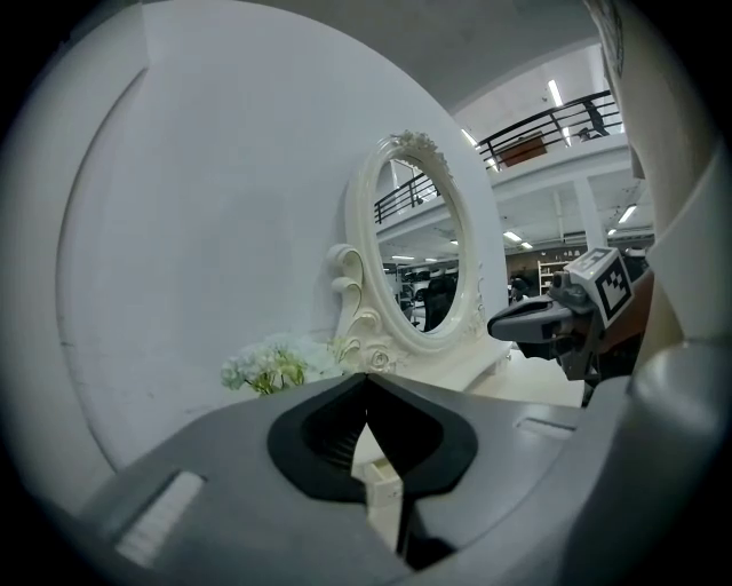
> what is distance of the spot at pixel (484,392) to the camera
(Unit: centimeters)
43.2 cm
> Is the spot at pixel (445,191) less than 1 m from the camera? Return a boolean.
true
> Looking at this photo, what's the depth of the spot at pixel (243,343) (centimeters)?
27.5 cm
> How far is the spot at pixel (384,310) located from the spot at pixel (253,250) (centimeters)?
29.1 cm
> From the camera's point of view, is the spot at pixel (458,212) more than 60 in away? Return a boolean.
false
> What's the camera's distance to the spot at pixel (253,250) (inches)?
11.4 in
